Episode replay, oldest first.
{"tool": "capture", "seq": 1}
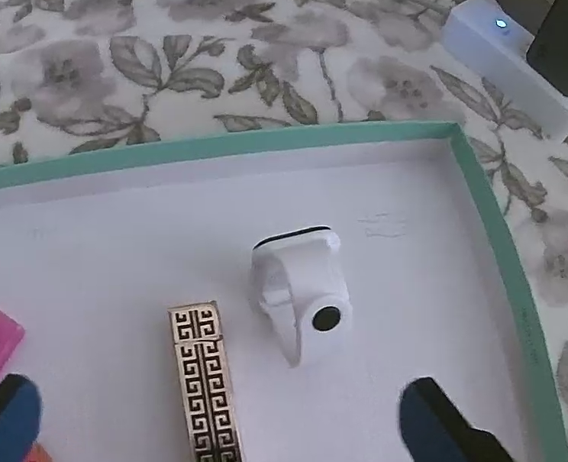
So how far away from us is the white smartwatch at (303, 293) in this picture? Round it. 6 inches
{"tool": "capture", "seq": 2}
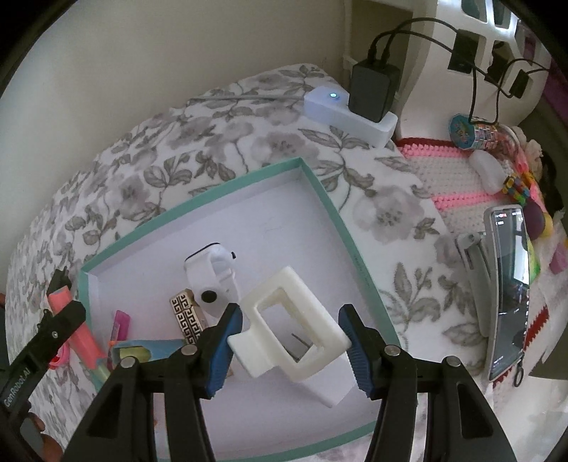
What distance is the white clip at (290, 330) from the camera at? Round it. 6 inches
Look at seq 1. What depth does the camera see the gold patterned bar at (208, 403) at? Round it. 7 inches
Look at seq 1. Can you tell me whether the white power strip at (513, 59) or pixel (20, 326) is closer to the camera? Pixel (20, 326)
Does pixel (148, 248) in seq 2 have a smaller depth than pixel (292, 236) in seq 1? No
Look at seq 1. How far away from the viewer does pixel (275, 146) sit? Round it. 9 inches
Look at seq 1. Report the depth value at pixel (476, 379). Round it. 8 inches
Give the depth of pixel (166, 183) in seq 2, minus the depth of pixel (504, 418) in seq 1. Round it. 2 inches
